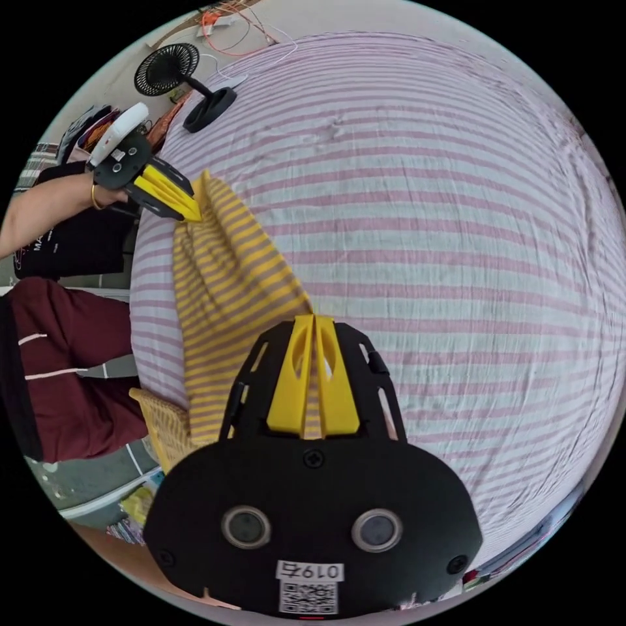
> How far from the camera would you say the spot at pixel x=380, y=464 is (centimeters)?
4.1 centimetres
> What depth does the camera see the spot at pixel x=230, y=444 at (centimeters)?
4.6 centimetres
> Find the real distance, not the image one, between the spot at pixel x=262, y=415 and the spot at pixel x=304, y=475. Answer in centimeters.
2.8 centimetres
